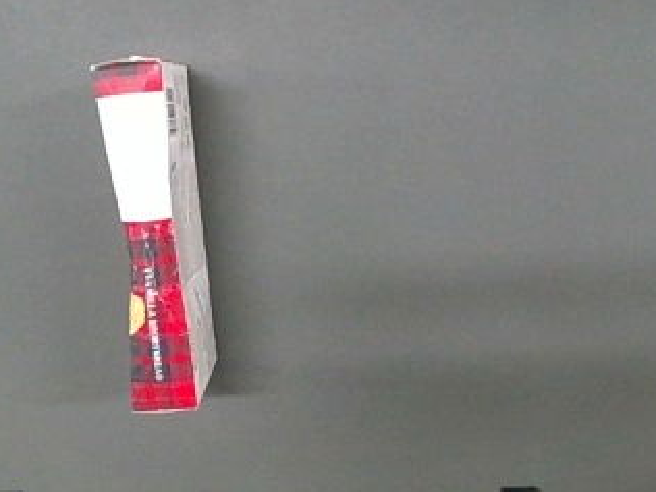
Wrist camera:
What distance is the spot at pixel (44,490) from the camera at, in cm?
About 58.7 cm.
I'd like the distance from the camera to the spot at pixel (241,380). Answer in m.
Estimated at 0.555 m.
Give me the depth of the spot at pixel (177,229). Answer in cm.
The camera is 46.0 cm from the spot at pixel (177,229).
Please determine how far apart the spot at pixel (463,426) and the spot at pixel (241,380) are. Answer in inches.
roughly 6.3 in
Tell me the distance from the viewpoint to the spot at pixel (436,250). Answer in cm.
53.7 cm or so.
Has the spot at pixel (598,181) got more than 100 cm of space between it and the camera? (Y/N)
N
